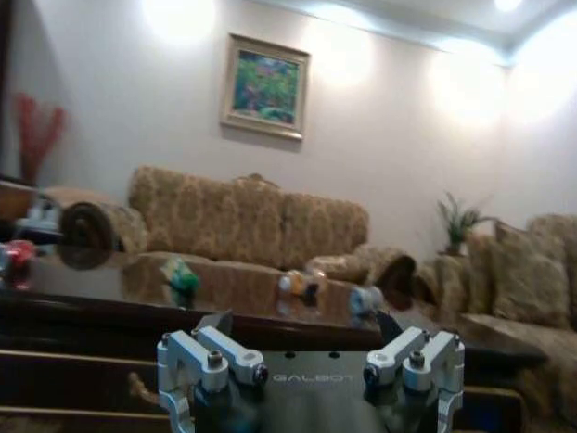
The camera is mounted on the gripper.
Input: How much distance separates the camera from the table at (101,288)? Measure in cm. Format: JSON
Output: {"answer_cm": 76.7}
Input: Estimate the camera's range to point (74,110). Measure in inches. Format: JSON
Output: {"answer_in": 105.0}
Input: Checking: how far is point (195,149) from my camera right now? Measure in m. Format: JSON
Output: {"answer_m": 2.819}
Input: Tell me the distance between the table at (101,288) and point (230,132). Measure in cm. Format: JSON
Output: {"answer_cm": 223.6}
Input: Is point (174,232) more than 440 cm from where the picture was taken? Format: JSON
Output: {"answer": false}
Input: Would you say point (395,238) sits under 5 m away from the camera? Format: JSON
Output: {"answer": true}
